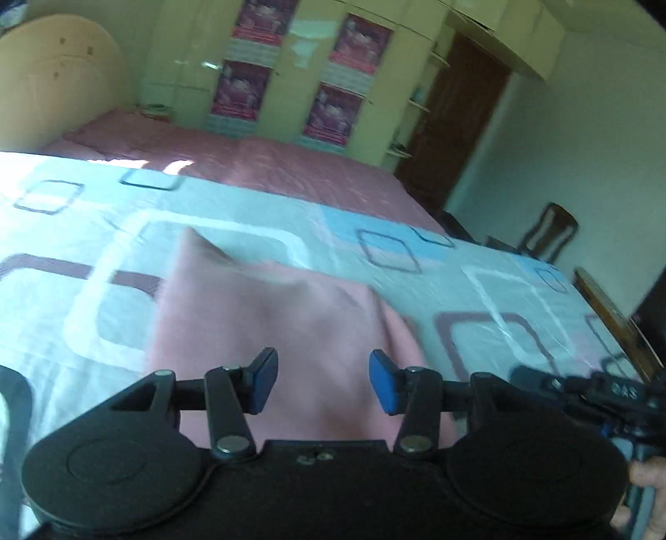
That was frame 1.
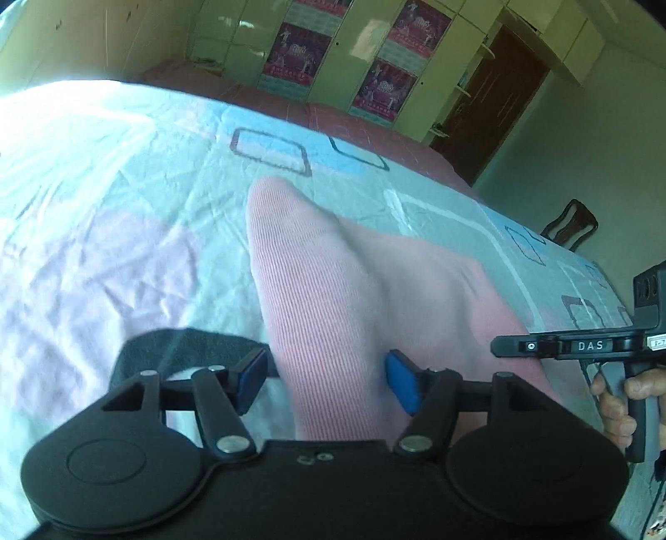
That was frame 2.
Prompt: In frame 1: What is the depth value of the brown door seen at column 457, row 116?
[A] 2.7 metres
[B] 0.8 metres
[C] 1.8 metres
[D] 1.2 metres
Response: A

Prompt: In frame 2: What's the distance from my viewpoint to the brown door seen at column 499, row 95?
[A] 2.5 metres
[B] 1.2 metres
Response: A

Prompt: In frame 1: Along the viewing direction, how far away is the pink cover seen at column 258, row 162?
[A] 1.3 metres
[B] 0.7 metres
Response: A

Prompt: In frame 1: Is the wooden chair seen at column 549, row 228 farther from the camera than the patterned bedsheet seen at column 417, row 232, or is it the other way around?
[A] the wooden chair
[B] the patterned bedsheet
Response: A

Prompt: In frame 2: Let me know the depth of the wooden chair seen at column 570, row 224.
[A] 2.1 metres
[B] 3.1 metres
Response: A

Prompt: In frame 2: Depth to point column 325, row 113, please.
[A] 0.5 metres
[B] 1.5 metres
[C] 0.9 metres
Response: B

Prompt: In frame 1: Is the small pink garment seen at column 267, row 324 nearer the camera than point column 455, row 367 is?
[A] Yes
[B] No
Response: A

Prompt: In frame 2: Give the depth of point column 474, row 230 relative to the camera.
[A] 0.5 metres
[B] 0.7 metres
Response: A

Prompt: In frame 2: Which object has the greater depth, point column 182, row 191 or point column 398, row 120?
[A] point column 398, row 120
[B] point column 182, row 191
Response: A

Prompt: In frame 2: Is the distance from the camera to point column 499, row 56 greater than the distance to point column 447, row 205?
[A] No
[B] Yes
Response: B

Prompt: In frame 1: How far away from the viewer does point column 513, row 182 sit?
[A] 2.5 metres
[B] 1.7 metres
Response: A

